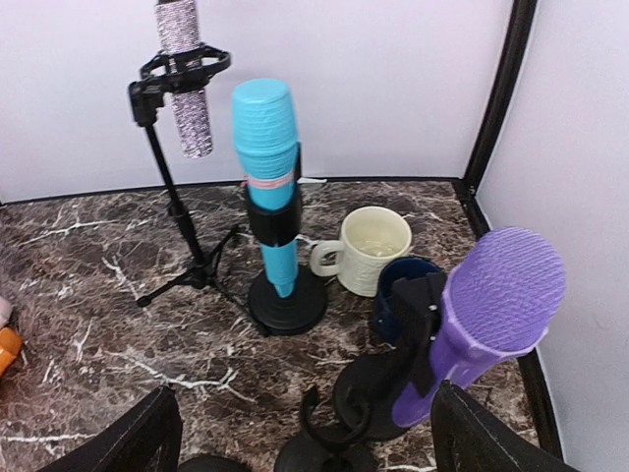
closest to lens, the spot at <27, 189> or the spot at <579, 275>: The spot at <579, 275>
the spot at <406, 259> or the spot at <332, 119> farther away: The spot at <332, 119>
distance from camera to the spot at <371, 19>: 42.4 centimetres
